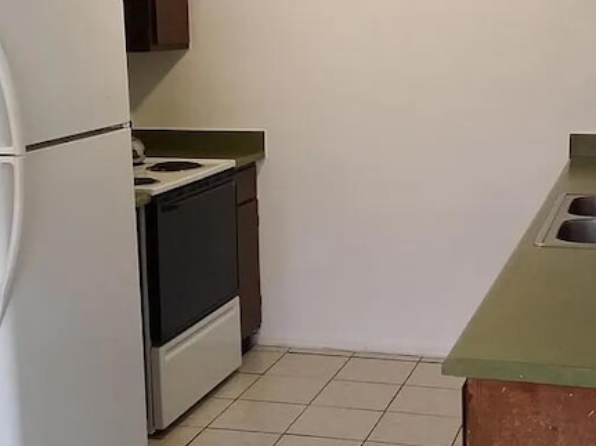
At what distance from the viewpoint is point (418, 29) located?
4.21m

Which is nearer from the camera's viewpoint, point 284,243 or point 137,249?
point 137,249

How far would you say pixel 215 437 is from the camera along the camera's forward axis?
3734 millimetres

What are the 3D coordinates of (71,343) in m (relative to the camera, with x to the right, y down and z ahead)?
(-0.61, 0.32, 2.83)

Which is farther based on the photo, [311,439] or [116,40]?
[311,439]

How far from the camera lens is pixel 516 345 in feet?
5.90

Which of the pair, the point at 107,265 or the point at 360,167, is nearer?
the point at 107,265

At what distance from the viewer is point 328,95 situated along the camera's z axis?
4.39 meters

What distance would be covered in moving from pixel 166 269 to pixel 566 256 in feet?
5.40

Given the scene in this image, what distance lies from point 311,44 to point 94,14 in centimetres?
161

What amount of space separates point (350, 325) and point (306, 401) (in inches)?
24.3

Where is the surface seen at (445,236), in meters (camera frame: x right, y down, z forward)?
(0.62, 0.06, 4.35)

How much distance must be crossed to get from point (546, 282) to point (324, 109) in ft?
7.58

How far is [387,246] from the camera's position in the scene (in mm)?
4445

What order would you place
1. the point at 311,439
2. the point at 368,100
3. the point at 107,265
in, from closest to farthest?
the point at 107,265 → the point at 311,439 → the point at 368,100

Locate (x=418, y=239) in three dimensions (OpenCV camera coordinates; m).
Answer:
(0.51, 0.07, 4.39)

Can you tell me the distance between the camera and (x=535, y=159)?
13.6 ft

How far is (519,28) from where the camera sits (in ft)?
13.4

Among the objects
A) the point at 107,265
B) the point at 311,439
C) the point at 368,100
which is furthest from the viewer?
the point at 368,100

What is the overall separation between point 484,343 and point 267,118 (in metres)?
2.80

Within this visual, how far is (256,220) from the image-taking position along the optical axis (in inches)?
180

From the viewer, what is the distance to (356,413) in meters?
3.90

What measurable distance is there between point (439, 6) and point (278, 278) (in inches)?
54.3
